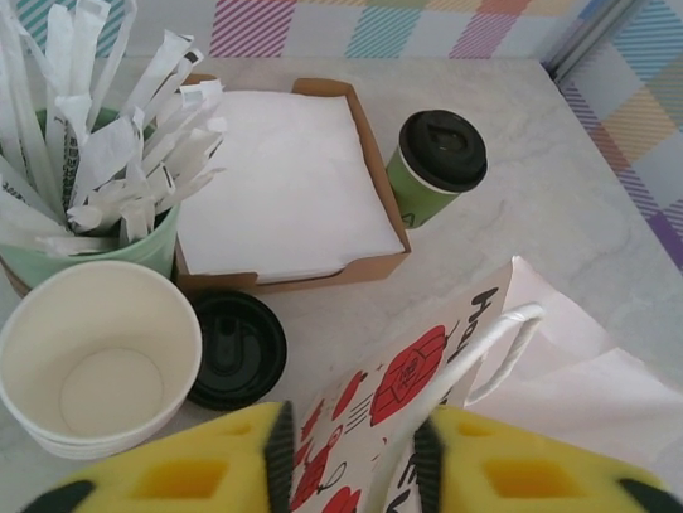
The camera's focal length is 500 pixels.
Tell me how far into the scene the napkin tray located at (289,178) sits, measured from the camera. That's 46.5 cm.
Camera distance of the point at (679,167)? The camera is 71.7 cm from the point at (679,167).
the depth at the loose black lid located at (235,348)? About 39.7 cm.
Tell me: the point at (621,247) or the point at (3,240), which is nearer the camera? The point at (3,240) is closer to the camera.
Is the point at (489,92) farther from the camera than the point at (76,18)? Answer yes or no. Yes.
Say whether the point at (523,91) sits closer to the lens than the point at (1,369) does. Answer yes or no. No.
